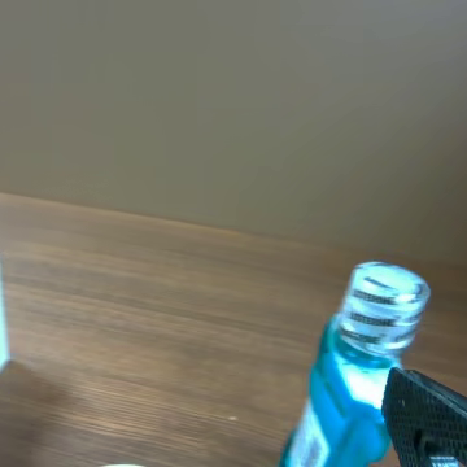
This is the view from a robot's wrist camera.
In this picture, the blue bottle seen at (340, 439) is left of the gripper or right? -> right
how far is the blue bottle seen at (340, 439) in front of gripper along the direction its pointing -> about 0.061 m
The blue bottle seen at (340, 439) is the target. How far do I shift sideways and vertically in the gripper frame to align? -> right by 0.066 m / down by 0.091 m
